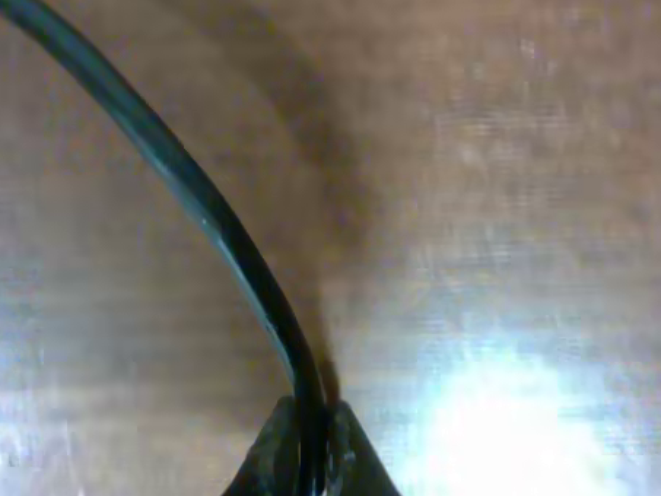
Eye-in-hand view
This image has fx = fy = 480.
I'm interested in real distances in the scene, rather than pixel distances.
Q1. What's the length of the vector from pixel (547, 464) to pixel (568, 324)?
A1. 3.2 centimetres

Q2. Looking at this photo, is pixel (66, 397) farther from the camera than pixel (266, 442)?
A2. yes

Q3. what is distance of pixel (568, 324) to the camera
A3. 9.5 centimetres

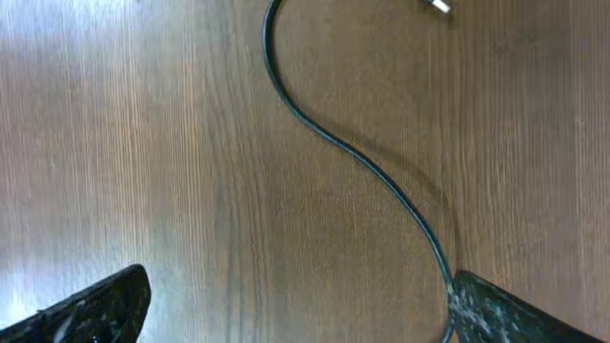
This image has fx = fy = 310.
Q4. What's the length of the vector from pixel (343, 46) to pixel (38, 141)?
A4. 25.6 centimetres

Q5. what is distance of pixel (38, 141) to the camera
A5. 24.8 centimetres

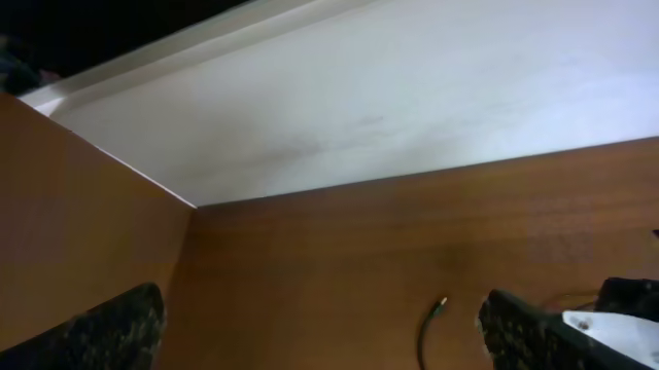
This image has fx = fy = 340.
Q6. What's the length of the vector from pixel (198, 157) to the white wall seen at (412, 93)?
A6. 43.8 centimetres

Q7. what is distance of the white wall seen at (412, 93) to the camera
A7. 48.9 centimetres

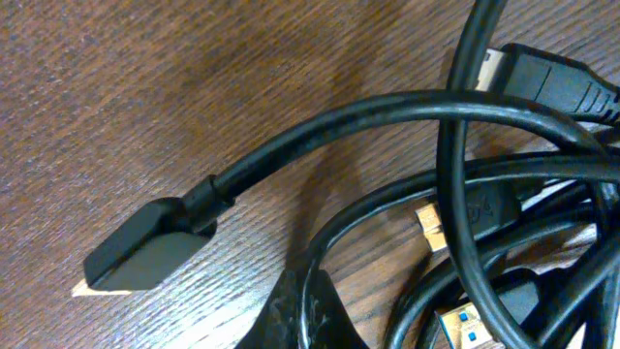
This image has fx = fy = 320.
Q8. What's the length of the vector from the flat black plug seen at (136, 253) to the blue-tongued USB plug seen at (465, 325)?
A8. 9.2 centimetres

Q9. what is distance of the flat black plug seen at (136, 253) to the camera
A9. 5.4 centimetres

